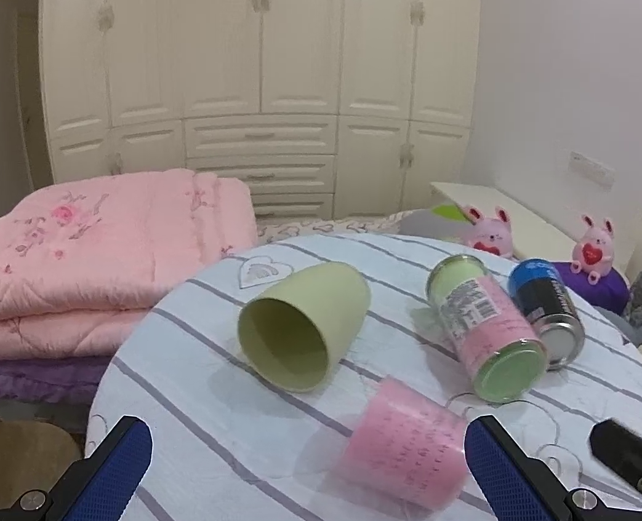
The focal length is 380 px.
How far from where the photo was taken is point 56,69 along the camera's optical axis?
1452mm

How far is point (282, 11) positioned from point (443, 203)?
3.988 ft

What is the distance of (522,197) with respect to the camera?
161.3cm

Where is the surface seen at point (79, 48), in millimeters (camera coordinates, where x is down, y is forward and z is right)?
(-1150, 1437, -1206)

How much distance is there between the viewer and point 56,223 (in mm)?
901

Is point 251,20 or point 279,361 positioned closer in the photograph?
point 279,361

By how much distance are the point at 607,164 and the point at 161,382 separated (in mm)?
1495

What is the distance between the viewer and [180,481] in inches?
7.44

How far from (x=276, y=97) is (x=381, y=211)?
867 millimetres

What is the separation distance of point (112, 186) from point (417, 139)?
5.095 feet

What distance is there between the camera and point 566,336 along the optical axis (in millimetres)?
275

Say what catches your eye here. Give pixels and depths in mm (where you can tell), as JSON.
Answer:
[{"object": "pink quilt", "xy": [93, 275], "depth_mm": 697}, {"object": "green-capped jar", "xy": [487, 330], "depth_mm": 259}, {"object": "dark can", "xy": [551, 312], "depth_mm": 282}, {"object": "green cup", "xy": [305, 327]}, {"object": "pink cup", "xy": [404, 453], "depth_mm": 173}]

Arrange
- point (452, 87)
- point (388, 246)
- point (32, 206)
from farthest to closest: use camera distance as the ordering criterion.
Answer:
point (452, 87) > point (32, 206) > point (388, 246)

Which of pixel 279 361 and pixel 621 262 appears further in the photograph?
pixel 621 262

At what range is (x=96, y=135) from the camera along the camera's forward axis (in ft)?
5.494

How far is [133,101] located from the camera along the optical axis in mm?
1647

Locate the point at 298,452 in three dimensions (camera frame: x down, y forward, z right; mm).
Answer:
(121, 219, -14)

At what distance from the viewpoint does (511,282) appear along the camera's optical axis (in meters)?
0.367
